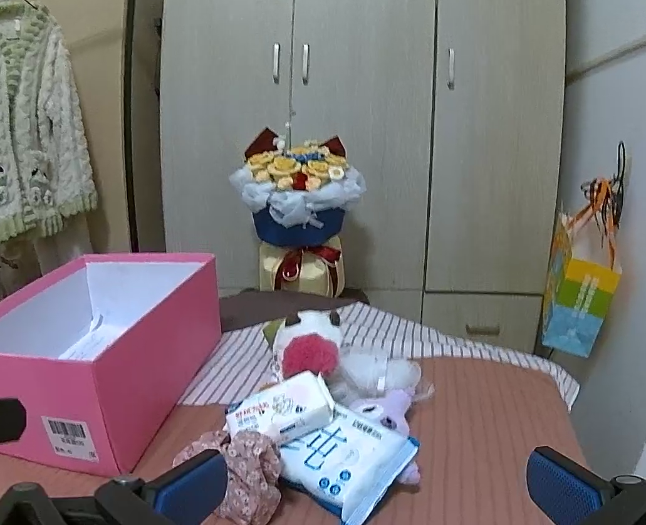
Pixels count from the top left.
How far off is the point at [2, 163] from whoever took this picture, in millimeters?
Somewhere near 955 mm.
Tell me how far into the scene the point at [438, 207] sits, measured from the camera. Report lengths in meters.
It's roughly 1.171 m from the lens.
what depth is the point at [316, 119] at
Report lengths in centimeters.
113.6 cm or so.
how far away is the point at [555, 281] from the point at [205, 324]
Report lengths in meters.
I get 0.677 m.
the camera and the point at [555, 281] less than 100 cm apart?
Yes
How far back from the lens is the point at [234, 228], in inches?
It's about 48.1 in away.
